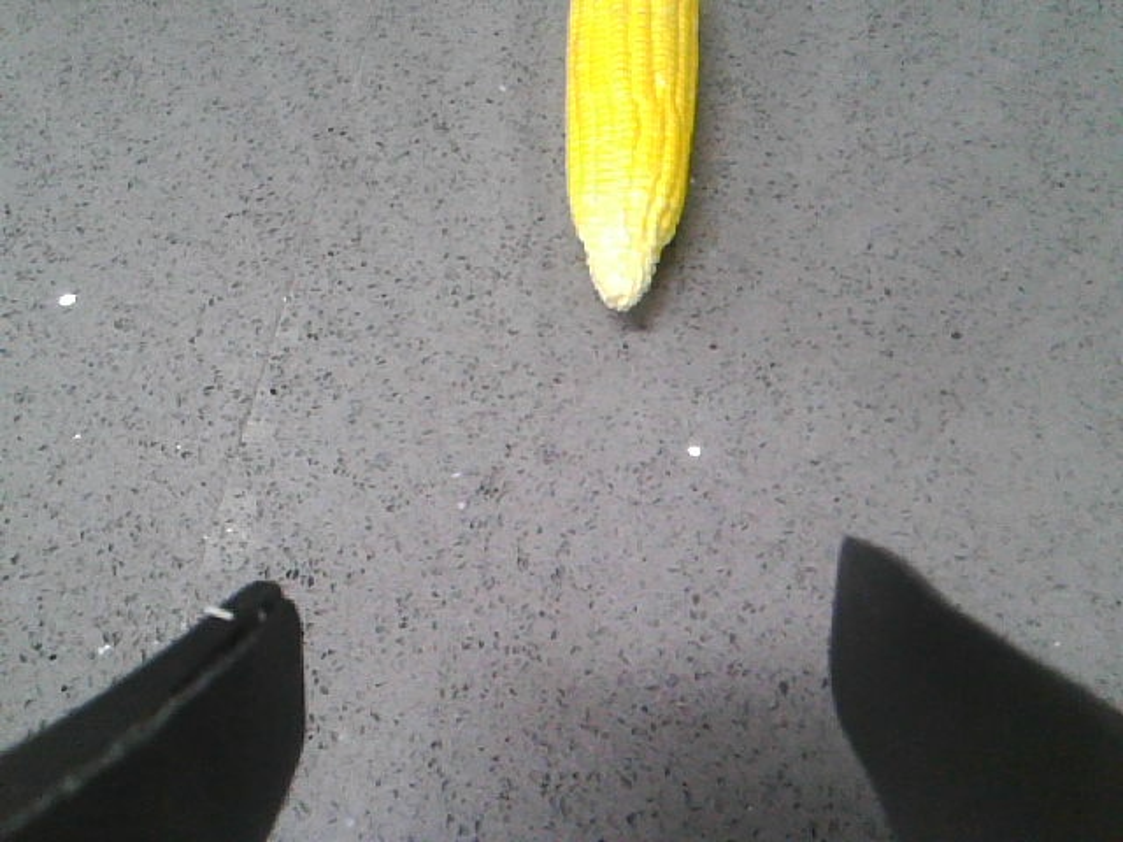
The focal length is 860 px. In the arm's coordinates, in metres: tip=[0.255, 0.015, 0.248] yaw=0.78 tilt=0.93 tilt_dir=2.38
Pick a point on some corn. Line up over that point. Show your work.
Corn: pixel (634, 48)
Where the gripper would land: (598, 795)
Offset right in the picture ≈ 0.022 m
Offset up in the picture ≈ 0.237 m
Picture right, in the arm's axes = (cos(yaw), sin(yaw)) = (cos(0.78), sin(0.78)) = (0.711, 0.703)
Picture up, in the arm's axes = (-sin(yaw), cos(yaw)) = (-0.703, 0.711)
Move = offset right * picture right + offset up * picture up = 0.022 * (0.711, 0.703) + 0.237 * (-0.703, 0.711) = (-0.151, 0.184) m
New position = tip + move = (0.255, 0.015) + (-0.151, 0.184) = (0.104, 0.199) m
Distance to move = sqrt((-0.151)^2 + 0.184^2) = 0.238 m
Lined up already (within 0.02 m)? 0.238 >= 0.02, so no
